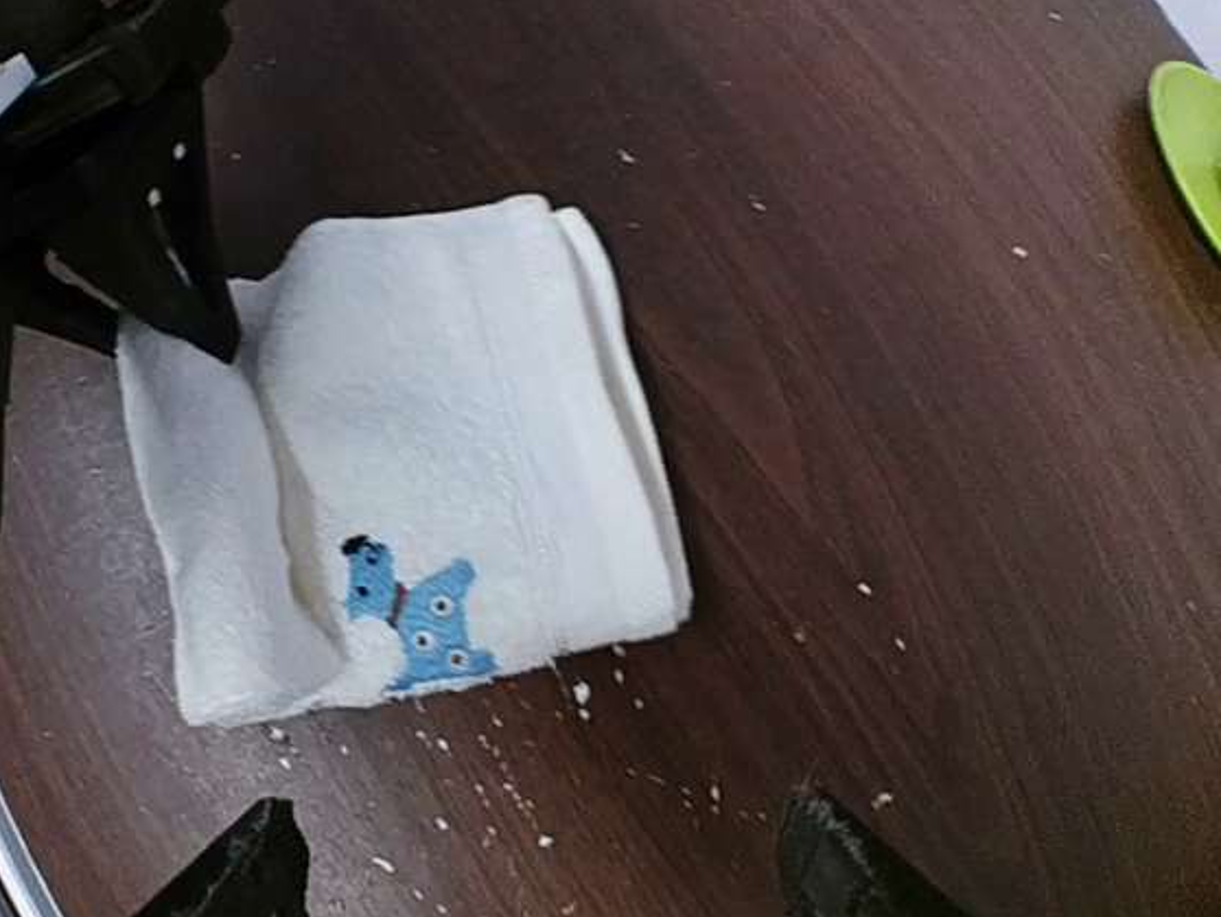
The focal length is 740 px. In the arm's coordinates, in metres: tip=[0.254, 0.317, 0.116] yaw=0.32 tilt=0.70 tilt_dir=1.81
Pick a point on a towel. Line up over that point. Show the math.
Towel: at (405, 502)
Going straight down, the gripper lands at: (520, 748)
Gap right in the image ≈ -0.029 m
Gap up in the image ≈ 0.065 m
Image right, in the arm's axes = (cos(yaw), sin(yaw)) = (cos(0.32), sin(0.32)) = (0.949, 0.315)
Image up, in the arm's axes = (-sin(yaw), cos(yaw)) = (-0.315, 0.949)
Move = gap right × image right + gap up × image up = -0.029 × (0.949, 0.315) + 0.065 × (-0.315, 0.949) = (-0.048, 0.053) m
New position = tip + move = (0.254, 0.317) + (-0.048, 0.053) = (0.206, 0.370) m
Length of the move = √((-0.048)² + 0.053²) = 0.072 m
Lined up already (within 0.02 m)? 0.072 ≥ 0.02, so no
